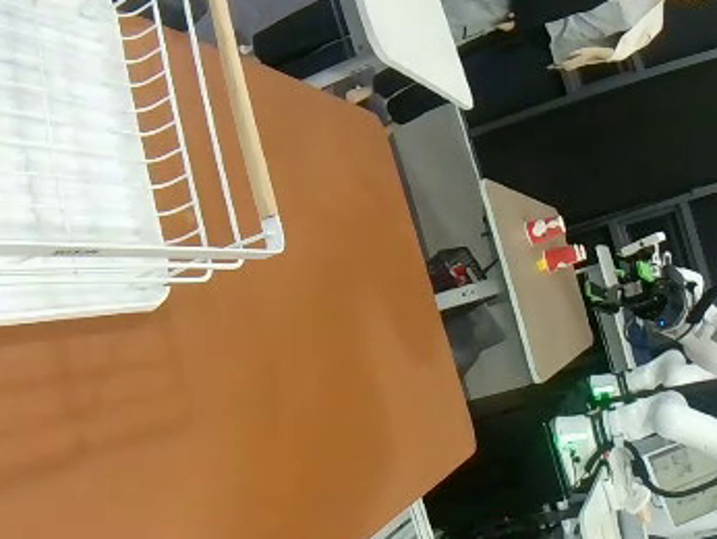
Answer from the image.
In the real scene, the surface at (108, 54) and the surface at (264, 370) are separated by 34.0 cm, point to point.
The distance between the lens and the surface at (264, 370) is 73.5 cm.
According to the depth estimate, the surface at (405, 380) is 102.4 cm from the camera.
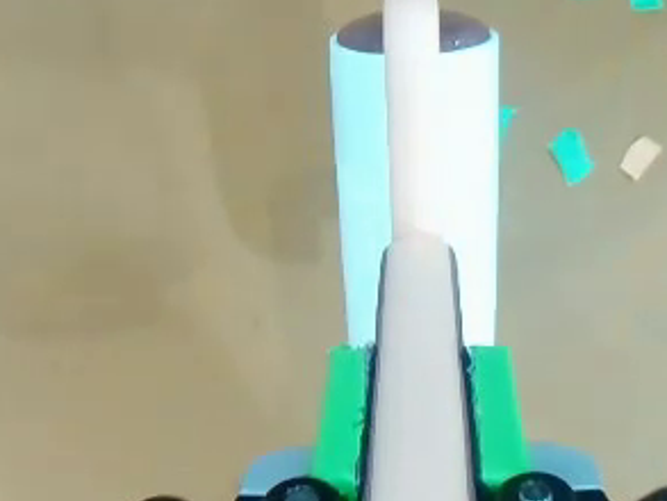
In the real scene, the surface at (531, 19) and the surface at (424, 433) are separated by 26.7 cm, point to point.
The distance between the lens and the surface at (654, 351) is 41.0 cm.
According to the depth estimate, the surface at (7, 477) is 28.1 cm from the camera.
